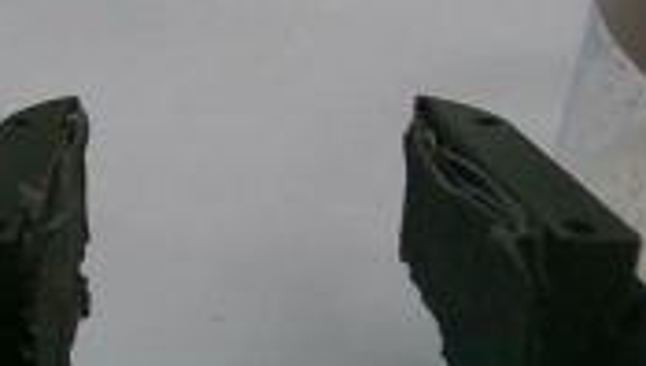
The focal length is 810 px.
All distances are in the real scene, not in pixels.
- Calculate the distance from the point at <418, 27> to the point at <145, 75>.
- I'd say 8.1 centimeters.
- Is the point at <500, 227> nearer the camera than the point at <127, 260>, or is it the reverse?
- The point at <500, 227> is closest.
- how far behind the point at <514, 245>, depth-wise, is the point at <190, 35>?
- Around 15.7 centimeters deeper.
